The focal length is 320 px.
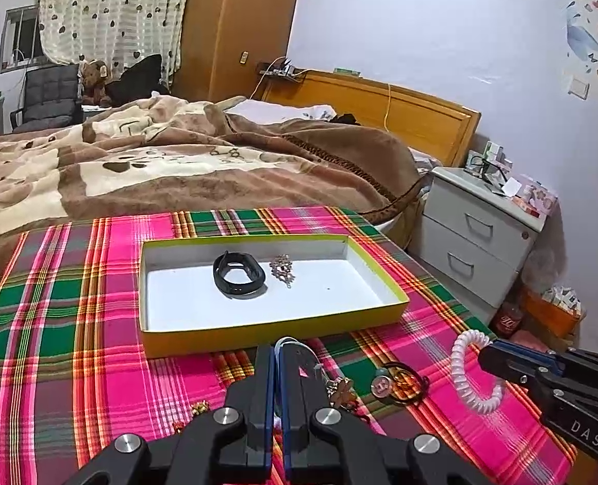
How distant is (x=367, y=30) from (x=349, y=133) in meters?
0.992

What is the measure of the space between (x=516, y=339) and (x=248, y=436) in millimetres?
1254

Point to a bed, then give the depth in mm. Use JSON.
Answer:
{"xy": [127, 168], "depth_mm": 747}

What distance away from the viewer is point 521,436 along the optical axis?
0.725ft

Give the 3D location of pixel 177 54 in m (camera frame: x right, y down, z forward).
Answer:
(-0.961, -1.584, 2.143)

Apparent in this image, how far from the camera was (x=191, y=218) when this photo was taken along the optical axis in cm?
47.8

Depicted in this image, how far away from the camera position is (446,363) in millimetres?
307

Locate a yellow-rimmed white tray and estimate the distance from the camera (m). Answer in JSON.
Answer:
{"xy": [271, 333], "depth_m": 0.278}

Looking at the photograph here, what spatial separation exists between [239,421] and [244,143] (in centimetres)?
124.4

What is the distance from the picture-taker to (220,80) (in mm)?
1867

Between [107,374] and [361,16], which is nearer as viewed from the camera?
[107,374]

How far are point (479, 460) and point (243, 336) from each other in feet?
0.817

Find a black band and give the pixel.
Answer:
(238, 274)

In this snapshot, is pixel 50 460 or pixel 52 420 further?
pixel 52 420

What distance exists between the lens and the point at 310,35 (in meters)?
1.838

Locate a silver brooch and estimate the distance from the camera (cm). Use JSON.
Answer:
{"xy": [282, 269], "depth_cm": 39.4}

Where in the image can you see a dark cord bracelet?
[398, 382]

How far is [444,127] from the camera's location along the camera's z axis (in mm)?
1245

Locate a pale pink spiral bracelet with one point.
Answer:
[470, 377]

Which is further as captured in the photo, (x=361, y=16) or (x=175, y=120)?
(x=361, y=16)

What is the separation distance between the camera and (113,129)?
1079 millimetres

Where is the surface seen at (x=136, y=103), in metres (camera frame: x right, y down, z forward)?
(-0.755, -0.683, 1.266)

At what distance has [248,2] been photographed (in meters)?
1.664
